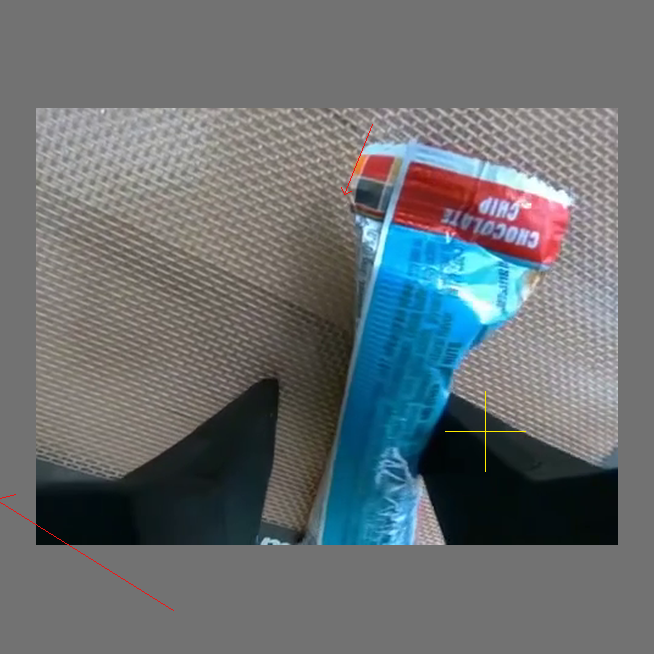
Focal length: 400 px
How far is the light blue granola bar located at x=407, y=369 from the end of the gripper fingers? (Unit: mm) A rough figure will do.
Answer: About 43 mm.
